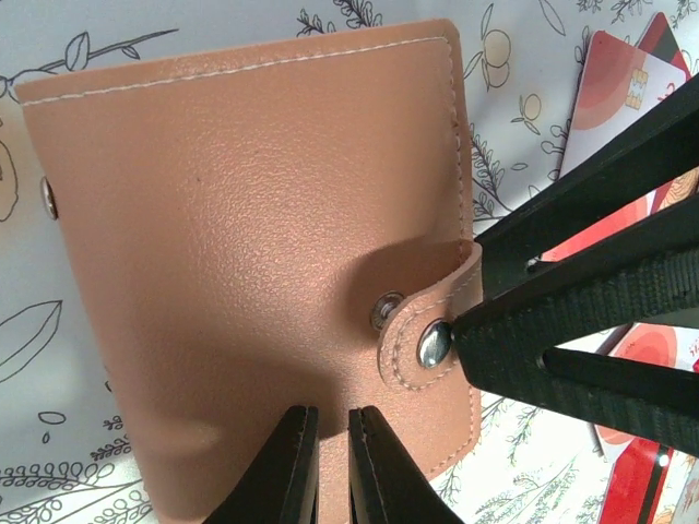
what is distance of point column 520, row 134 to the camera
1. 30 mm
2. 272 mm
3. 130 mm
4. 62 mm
3
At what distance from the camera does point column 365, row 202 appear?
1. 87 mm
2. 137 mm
1
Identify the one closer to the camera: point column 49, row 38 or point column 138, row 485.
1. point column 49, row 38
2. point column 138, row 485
1
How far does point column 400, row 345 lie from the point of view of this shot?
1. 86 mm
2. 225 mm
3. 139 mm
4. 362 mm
1
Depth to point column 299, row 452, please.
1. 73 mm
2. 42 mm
1
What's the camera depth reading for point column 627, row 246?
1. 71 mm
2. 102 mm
1
